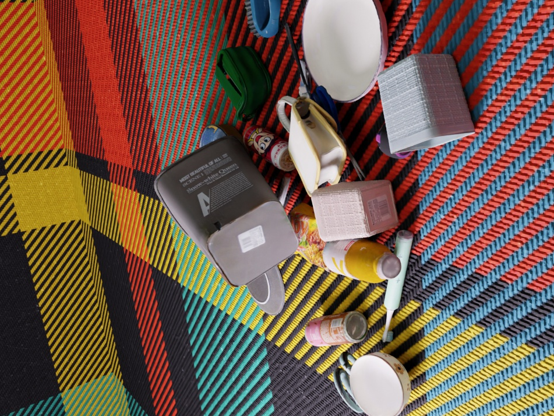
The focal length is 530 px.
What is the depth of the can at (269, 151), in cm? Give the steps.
Edges: (243, 132), (294, 168)
Physical size across the view: about 12.4 cm
Size in pixels = sqrt((294 - 243)^2 + (168 - 132)^2) = 62 px
Depth = focal length * physical size / size in pixels = 530 * 12.4 / 62 = 106.0 cm
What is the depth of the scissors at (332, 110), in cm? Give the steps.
Edges: (314, 91), (364, 177)
Physical size across the view: about 16.4 cm
Size in pixels = sqrt((364 - 314)^2 + (177 - 91)^2) = 99 px
Depth = focal length * physical size / size in pixels = 530 * 16.4 / 99 = 87.8 cm
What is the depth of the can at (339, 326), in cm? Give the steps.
Edges: (304, 332), (367, 325)
Physical size across the view: about 12.1 cm
Size in pixels = sqrt((367 - 304)^2 + (332 - 325)^2) = 63 px
Depth = focal length * physical size / size in pixels = 530 * 12.1 / 63 = 101.8 cm
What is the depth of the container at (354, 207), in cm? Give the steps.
Edges: (315, 217), (395, 202)
Physical size across the view: about 13.2 cm
Size in pixels = sqrt((395 - 315)^2 + (217 - 202)^2) = 81 px
Depth = focal length * physical size / size in pixels = 530 * 13.2 / 81 = 86.4 cm
